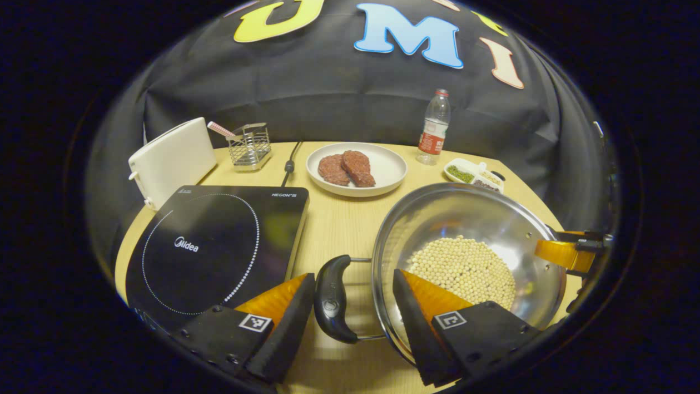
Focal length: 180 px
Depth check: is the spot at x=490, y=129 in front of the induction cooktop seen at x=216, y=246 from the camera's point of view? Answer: no
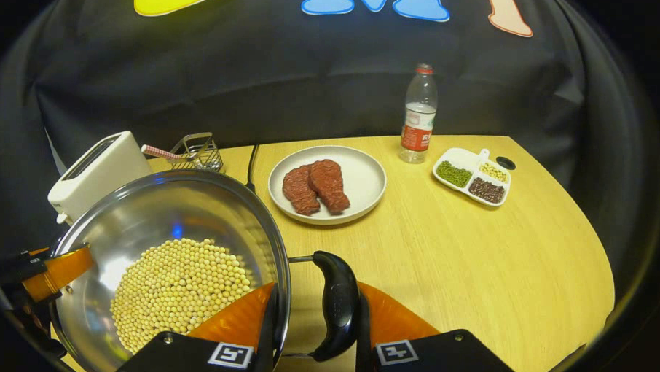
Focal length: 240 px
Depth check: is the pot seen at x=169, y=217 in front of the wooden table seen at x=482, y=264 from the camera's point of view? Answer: yes
